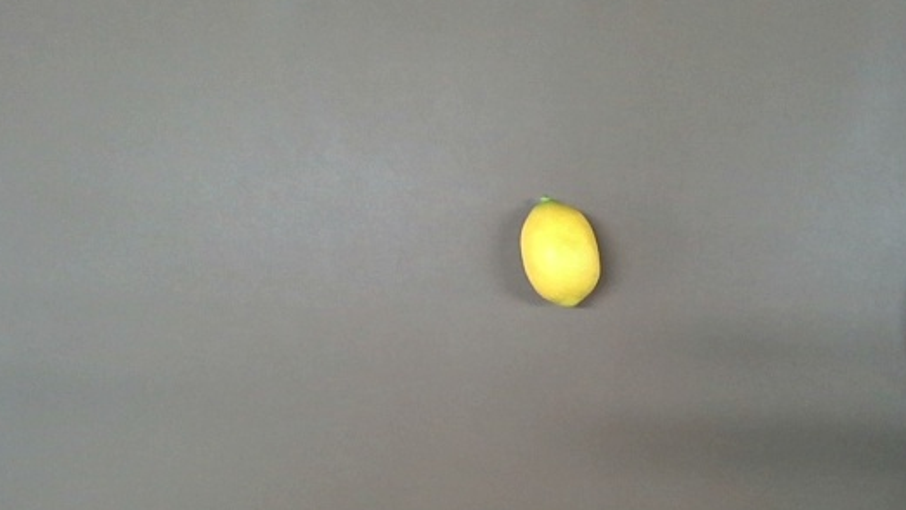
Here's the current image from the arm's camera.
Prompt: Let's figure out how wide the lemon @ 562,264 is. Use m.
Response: The lemon @ 562,264: about 0.060 metres.

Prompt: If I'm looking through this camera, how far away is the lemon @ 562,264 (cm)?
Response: I'd say 53.5 centimetres.

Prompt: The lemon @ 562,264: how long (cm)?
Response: Around 8.8 centimetres, longest side.

